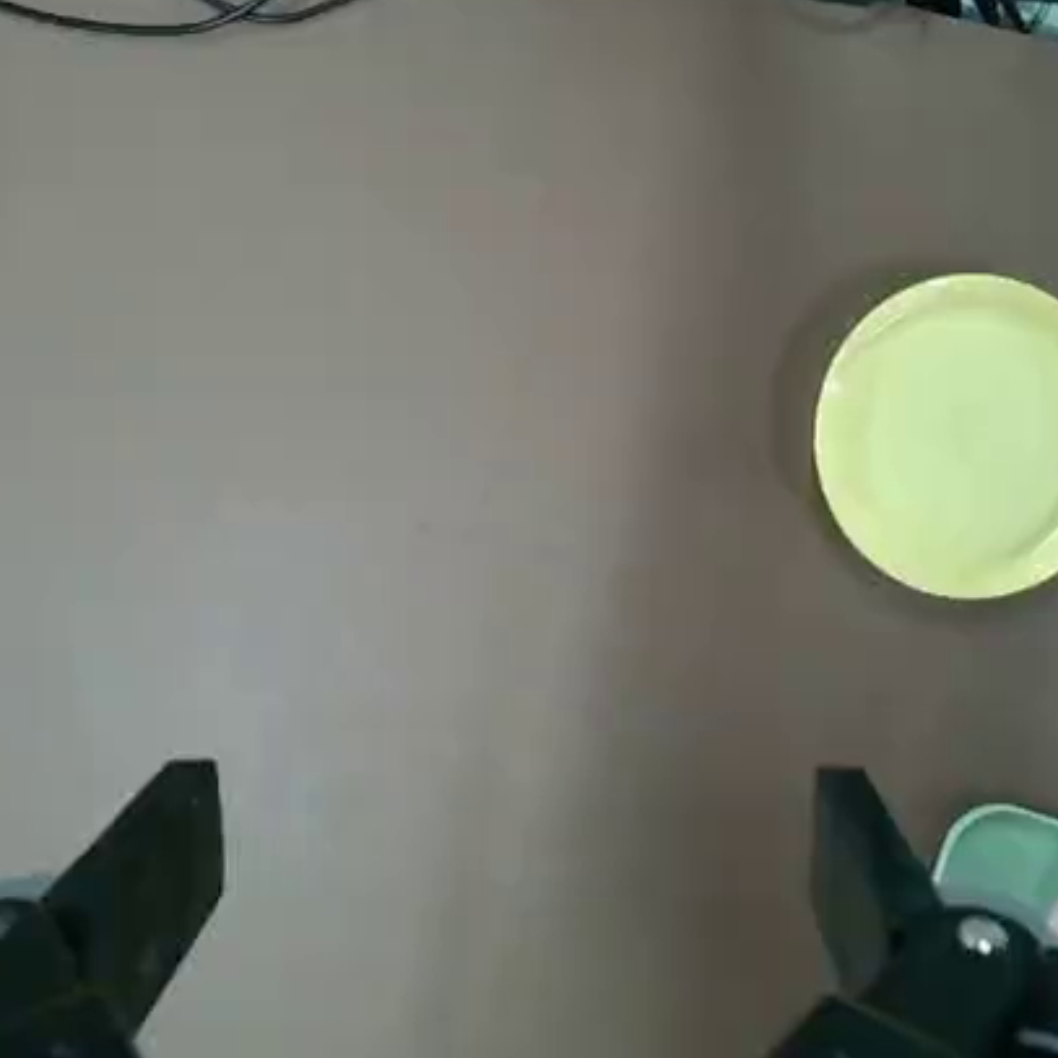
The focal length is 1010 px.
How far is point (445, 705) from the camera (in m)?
0.58
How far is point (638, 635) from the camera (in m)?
0.58
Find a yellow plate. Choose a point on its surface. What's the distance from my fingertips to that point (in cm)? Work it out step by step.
Where the fingertips would meet: pixel (523, 781), depth ~ 15.6 cm
Yellow plate: pixel (973, 427), depth ~ 59.0 cm
Ahead = object depth - fingertip depth = 59.0 - 15.6 = 43.4 cm
Right of the fingertips ~ 24.1 cm
Down from the fingertips ~ -6.6 cm
Total distance = sqrt(ahead**2 + right**2 + down**2) = sqrt(43.4**2 + 24.1**2 + (-6.6)**2) = 50.1 cm
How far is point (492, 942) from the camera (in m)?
0.58
